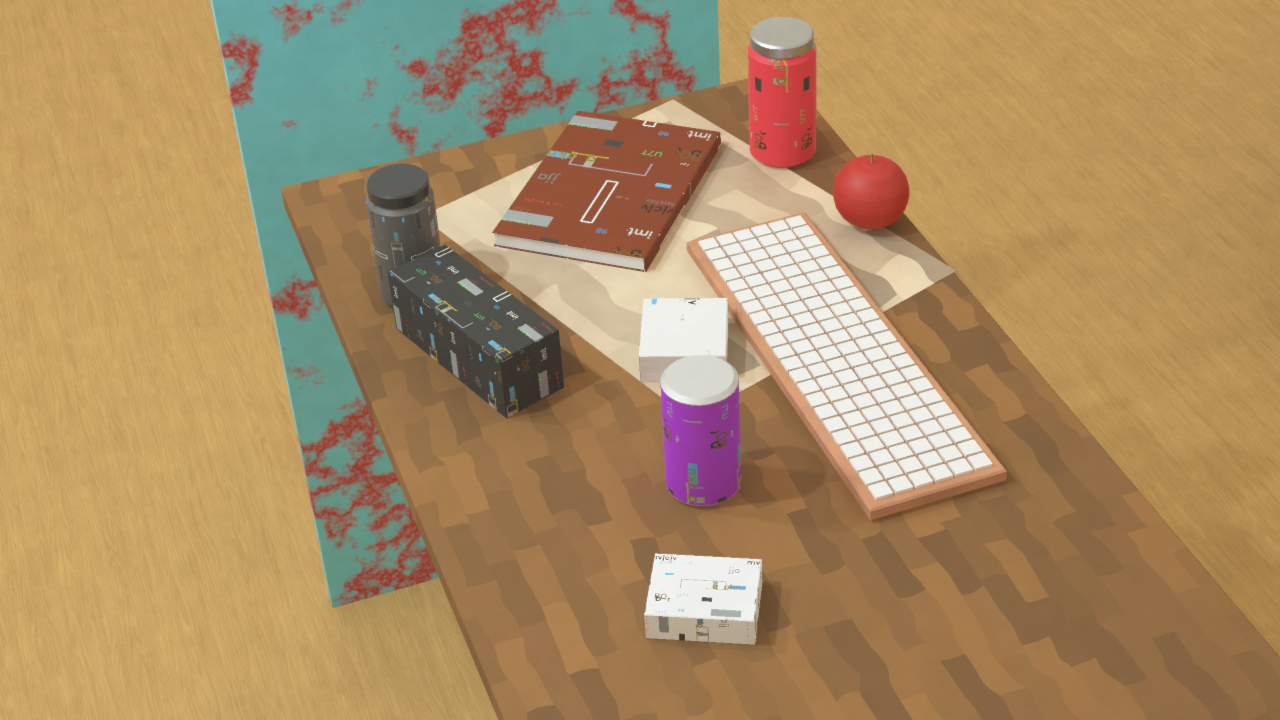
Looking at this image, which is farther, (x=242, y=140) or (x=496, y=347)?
(x=242, y=140)

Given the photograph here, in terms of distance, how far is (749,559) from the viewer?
170.6 cm

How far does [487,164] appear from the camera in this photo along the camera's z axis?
224.4 centimetres

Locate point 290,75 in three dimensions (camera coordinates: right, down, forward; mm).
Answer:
(-407, -331, 2416)

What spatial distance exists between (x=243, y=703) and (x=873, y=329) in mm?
1228

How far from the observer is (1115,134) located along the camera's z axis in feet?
12.408

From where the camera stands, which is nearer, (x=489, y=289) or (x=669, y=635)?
(x=669, y=635)

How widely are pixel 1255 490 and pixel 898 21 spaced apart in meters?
1.467

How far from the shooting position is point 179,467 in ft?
10.433

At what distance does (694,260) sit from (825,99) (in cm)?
191.2

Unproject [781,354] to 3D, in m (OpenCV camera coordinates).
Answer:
(0.132, -0.005, 1.932)

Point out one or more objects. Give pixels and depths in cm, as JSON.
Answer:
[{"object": "can", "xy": [701, 430], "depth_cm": 174.1}, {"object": "book", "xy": [608, 191], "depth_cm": 215.8}]

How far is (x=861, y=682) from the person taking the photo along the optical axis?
1.631 meters

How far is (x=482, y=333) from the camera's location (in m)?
1.894

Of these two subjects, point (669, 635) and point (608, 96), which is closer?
point (669, 635)

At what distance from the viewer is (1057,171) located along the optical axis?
369.7 centimetres

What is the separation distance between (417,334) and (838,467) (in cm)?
43.8

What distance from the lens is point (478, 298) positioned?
193.6 centimetres
